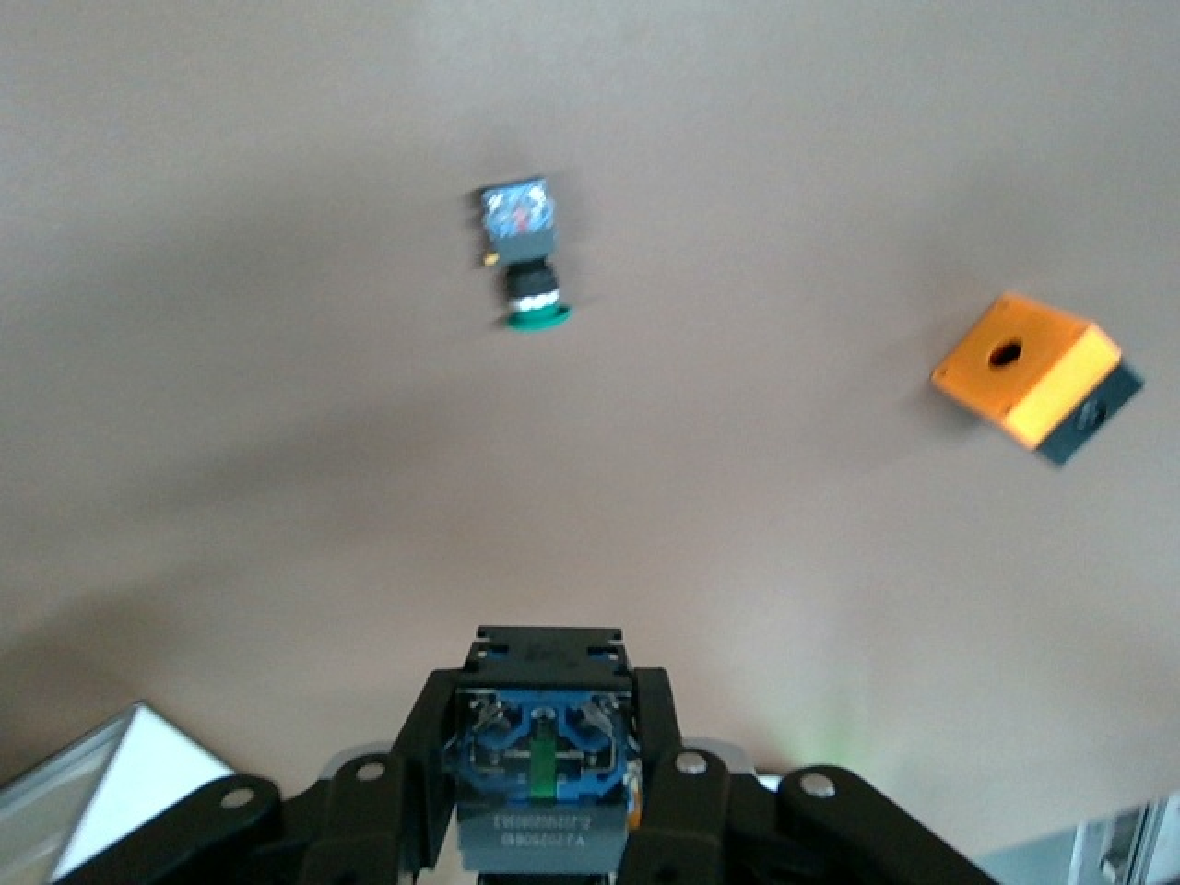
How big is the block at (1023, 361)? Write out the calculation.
Real size ≈ 9.7 cm
Edges: (978, 322), (1099, 427)
Size in pixels = √((1099 - 978)² + (427 - 322)²) = 160 px
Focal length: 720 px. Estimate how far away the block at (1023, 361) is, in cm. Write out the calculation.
Distance = focal length × real size / size in pixels = 720 × 9.7 / 160 = 43.6 cm
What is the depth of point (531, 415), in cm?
44.7
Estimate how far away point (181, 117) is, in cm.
34.3
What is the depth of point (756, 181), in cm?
40.7
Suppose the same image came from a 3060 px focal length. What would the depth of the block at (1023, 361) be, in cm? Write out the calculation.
Distance = focal length × real size / size in pixels = 3060 × 9.7 / 160 = 185.5 cm
